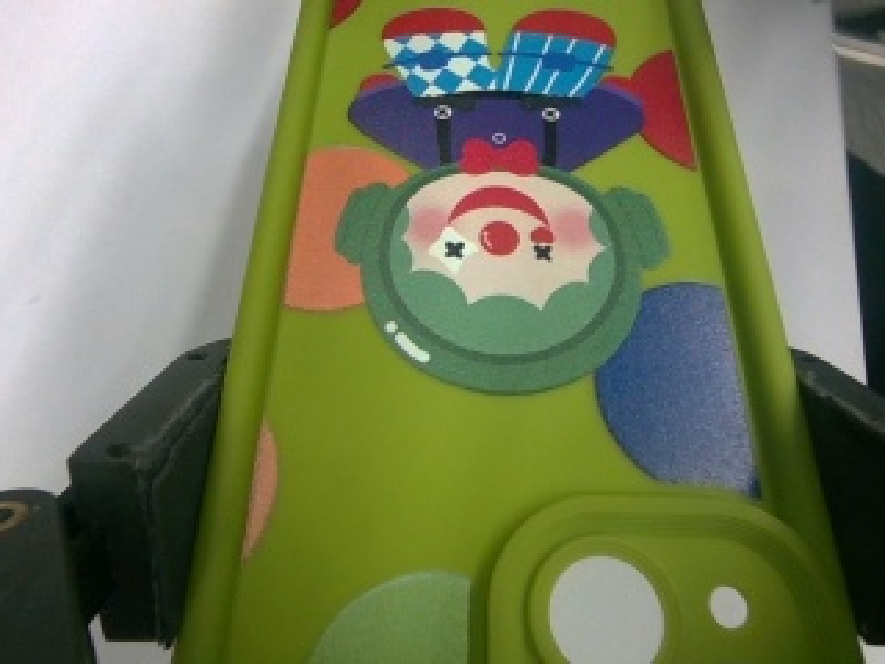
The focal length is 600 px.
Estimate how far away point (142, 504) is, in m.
0.06
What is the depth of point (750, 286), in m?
0.08
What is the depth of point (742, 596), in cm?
6.2
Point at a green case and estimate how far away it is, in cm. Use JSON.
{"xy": [515, 488], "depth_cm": 6.8}
